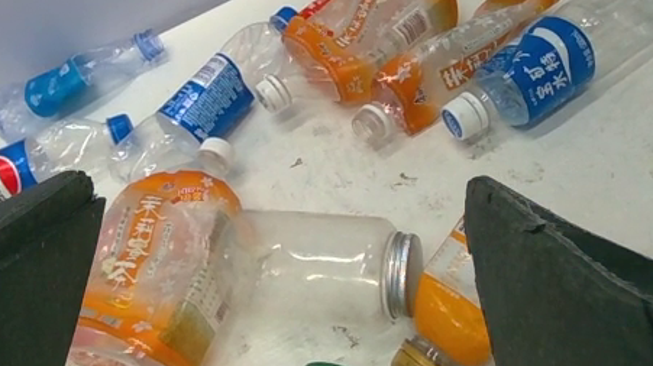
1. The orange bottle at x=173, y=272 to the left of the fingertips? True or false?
True
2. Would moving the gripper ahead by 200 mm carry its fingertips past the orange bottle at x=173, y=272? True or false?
True
